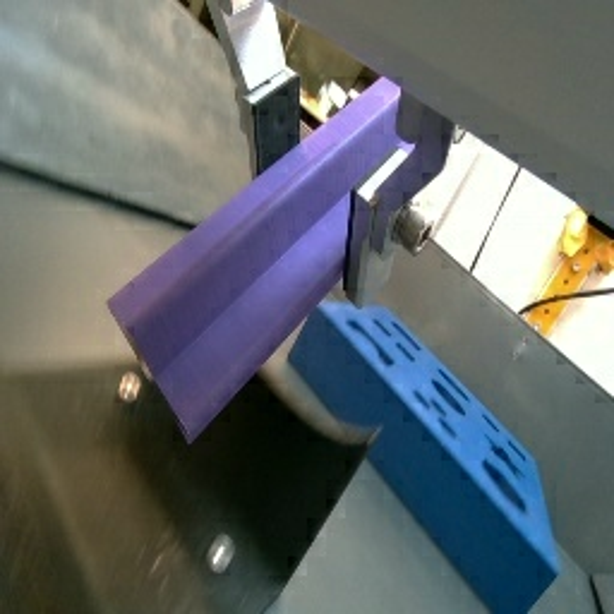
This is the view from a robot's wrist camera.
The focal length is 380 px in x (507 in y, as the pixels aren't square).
Q1. Am I right that point (x=368, y=461) is closer to the camera than point (x=145, y=428), or not?
A1. Nope.

Q2. Am I right that point (x=396, y=564) is closer to the camera than point (x=461, y=466), or not?
A2. Yep.

Q3. Am I right that point (x=111, y=459) is closer to the camera than point (x=531, y=193), or not?
A3. Yep.

Q4. What's the camera depth reading for point (x=75, y=123), in cm?
A4. 31.2 cm.

Q5. Based on this photo, what's the distance between point (x=461, y=466) and point (x=111, y=459), in cm?
A5. 23.6 cm.

Q6. Estimate how far point (x=531, y=193) lies from point (x=396, y=564) in the physical scene. Report lengths in cm.
A6. 55.4 cm.

Q7. So how far is point (x=145, y=428) from point (x=368, y=461), in cm?
A7. 19.1 cm.

